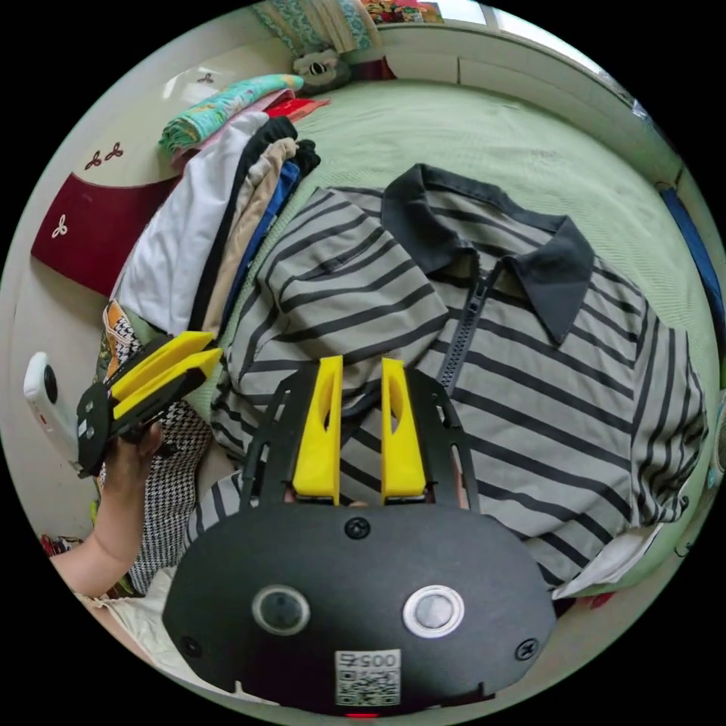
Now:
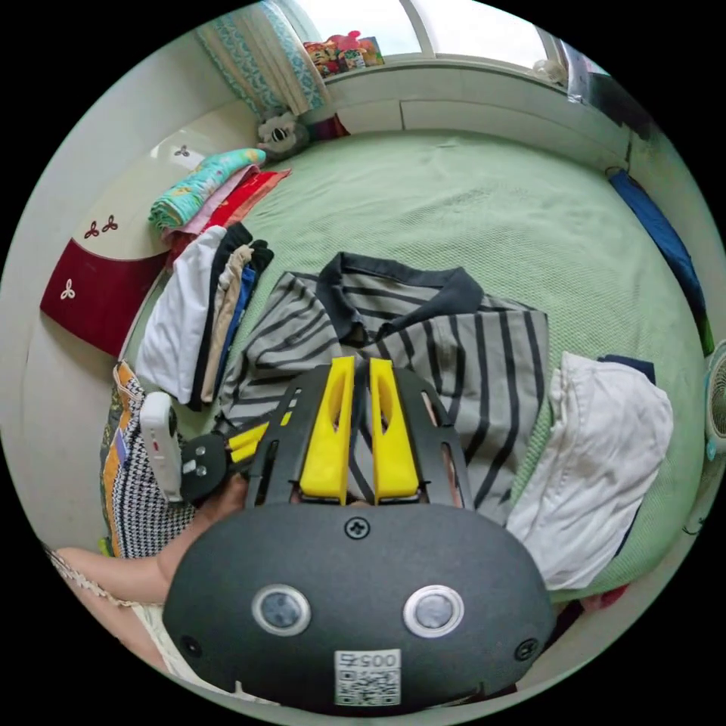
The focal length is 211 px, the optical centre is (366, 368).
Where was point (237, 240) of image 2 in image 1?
[279, 132]
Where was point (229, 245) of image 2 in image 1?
[269, 135]
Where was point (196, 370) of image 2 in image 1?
[198, 290]
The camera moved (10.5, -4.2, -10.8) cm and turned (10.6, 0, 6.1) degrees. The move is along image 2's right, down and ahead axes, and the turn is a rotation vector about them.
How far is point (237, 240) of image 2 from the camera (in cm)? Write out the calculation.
Same point in image 1: (279, 132)
Lens distortion: too large to triangulate
Depth ≈ 36.5 cm
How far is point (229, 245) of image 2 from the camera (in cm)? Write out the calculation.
Same point in image 1: (269, 135)
Lens distortion: too large to triangulate
Depth ≈ 35.0 cm
